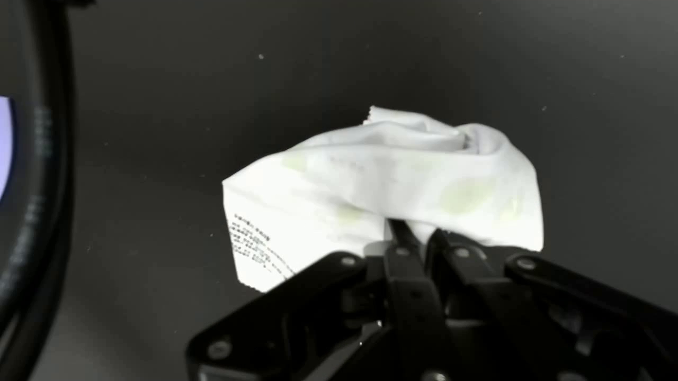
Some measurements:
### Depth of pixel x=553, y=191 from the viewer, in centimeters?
21.3

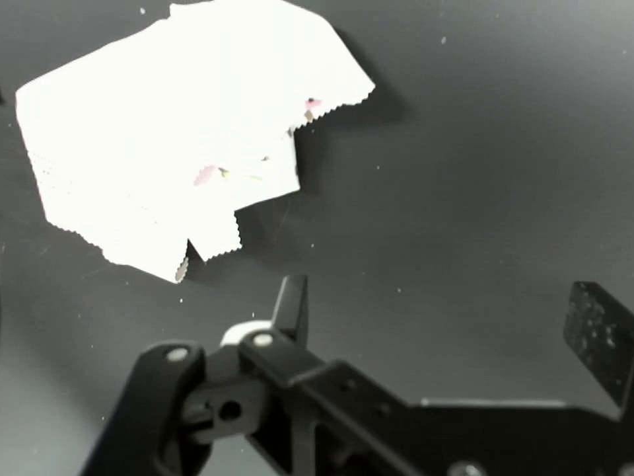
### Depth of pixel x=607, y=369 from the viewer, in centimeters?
13.1

